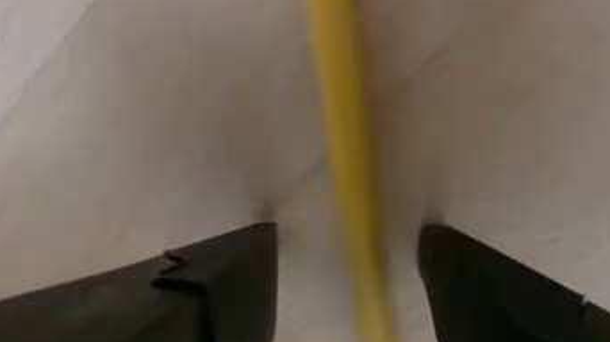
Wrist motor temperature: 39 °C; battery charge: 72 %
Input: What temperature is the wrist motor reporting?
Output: 39 °C
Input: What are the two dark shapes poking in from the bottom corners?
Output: They look like the two fingers of the gripper.
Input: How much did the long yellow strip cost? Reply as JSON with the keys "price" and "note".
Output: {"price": null, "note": "The photo can't show what it cost."}
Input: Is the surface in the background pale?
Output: Yes, it is.
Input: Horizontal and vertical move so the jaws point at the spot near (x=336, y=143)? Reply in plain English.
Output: 0.00 metres to the left and 0.02 metres up, then it's aligned.
